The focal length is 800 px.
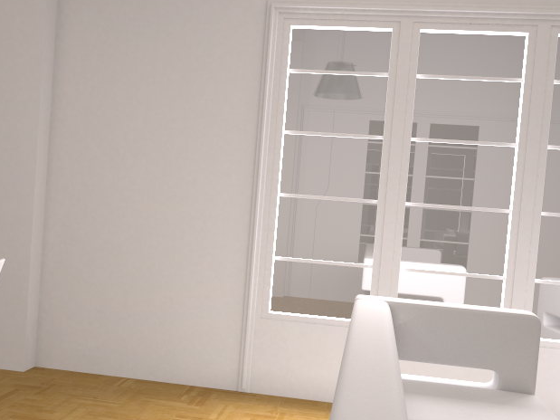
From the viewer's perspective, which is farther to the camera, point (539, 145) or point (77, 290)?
point (77, 290)

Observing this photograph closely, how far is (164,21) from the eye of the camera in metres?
5.25

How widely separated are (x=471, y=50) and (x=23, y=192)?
2990 mm

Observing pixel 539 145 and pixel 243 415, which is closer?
pixel 243 415

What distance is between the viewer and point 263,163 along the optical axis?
516cm

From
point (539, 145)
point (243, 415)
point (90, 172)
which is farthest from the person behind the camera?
point (90, 172)

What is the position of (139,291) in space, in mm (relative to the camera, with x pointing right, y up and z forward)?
(-934, -545, 5273)

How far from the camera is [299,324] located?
5153 mm

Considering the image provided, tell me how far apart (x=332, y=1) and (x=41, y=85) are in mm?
1945

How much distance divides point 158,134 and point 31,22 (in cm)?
110

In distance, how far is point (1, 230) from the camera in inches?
205

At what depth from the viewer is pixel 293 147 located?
520 centimetres

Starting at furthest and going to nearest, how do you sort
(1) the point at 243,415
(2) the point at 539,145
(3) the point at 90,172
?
(3) the point at 90,172 → (2) the point at 539,145 → (1) the point at 243,415

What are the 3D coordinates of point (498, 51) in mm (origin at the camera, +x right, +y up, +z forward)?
(1321, 965, 5058)

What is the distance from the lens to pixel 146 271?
17.3 feet

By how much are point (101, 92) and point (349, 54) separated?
164cm

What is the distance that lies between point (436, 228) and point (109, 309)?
2.20 meters

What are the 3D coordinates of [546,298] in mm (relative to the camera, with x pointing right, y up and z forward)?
(1619, -540, 5027)

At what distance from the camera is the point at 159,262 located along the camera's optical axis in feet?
17.2

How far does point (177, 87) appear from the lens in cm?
524

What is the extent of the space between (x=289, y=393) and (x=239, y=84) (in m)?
2.02

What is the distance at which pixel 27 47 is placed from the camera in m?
5.17
